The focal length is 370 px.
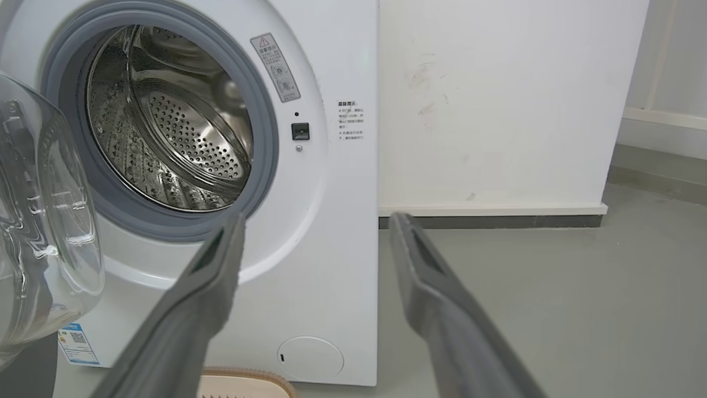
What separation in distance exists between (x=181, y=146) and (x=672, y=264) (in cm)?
125.6

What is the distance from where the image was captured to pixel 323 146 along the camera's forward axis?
1.553 feet

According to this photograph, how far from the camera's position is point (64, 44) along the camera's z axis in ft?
1.42

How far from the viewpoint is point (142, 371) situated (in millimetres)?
61

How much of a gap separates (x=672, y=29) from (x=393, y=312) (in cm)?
133.9

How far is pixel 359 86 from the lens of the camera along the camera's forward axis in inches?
16.92

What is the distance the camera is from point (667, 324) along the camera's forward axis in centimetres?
82.0

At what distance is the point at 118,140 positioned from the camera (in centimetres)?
72.6

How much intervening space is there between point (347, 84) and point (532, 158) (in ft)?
2.70

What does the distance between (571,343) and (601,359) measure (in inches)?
2.13

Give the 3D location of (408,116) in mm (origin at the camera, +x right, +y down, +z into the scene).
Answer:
(144, -223, 1035)

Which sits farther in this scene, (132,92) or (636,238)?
(636,238)

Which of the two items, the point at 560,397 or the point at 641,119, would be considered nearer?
the point at 560,397

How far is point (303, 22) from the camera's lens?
401 mm

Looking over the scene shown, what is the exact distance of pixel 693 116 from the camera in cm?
141.0

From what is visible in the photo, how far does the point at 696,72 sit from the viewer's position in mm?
1363

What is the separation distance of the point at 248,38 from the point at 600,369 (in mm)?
818

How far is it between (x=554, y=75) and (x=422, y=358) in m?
0.76

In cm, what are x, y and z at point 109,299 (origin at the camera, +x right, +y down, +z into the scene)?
(-41.1, 16.9, 58.0)

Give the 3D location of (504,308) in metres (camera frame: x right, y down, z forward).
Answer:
(0.336, 0.246, 0.876)

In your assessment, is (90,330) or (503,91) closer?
(90,330)

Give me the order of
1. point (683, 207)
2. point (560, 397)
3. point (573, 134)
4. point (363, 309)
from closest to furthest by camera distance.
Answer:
point (363, 309)
point (560, 397)
point (573, 134)
point (683, 207)

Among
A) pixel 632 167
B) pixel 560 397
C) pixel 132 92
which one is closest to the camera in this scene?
pixel 560 397
